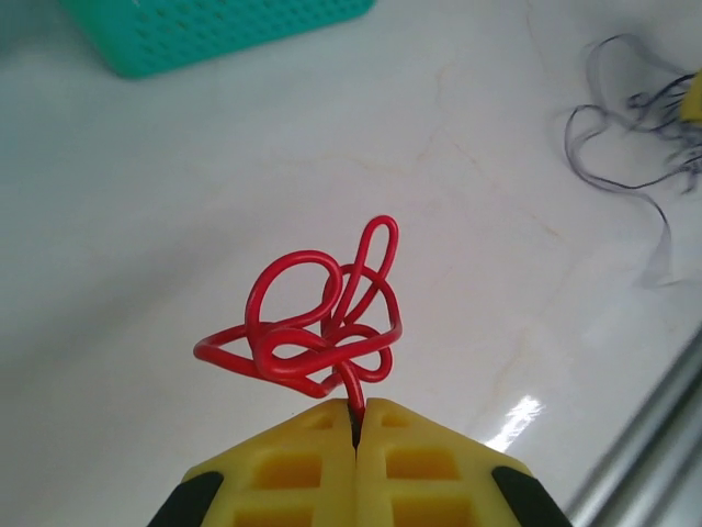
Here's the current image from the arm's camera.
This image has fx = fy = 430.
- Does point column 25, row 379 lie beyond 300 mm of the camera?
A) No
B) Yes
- A
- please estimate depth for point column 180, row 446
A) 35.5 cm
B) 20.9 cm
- B
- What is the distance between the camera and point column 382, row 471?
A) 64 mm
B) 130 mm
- A
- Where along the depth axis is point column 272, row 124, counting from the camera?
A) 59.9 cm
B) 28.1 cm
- B
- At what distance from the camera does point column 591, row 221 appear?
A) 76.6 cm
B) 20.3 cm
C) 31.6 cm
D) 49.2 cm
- C
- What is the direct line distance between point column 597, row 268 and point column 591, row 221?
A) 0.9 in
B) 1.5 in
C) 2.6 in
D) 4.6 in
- B
